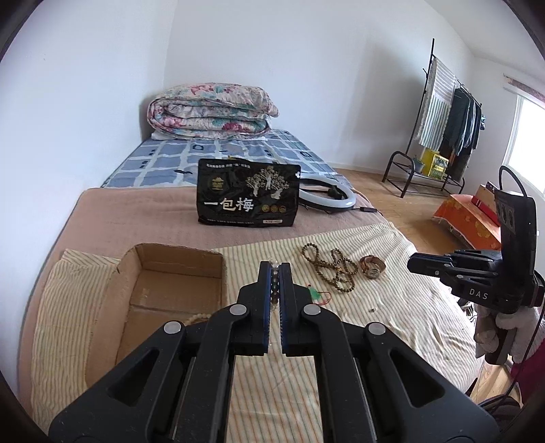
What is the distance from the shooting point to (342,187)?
73.6 centimetres

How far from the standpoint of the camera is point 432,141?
160.3cm

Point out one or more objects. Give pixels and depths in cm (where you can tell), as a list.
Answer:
- window (526,136)
- striped cloth (363,304): 34.7 cm

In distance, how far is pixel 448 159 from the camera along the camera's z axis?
1.734 metres

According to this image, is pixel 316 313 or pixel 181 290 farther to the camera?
pixel 181 290

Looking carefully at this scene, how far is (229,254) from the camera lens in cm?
40.4

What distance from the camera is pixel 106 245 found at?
343 millimetres

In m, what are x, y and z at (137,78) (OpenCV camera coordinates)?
(-0.663, -0.668, 0.703)

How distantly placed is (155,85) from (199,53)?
1.351 feet

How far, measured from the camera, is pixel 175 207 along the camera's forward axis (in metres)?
0.502

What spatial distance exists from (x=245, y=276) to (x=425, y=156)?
2302mm

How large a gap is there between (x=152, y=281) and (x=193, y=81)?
147.8 centimetres

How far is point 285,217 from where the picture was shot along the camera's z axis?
0.499 metres

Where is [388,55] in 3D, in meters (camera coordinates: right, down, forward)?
(1.117, -1.548, 1.364)

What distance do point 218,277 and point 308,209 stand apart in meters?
0.350

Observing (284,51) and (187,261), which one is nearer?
(187,261)

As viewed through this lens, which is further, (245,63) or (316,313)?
(245,63)

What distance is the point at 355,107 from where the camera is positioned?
1.662 meters
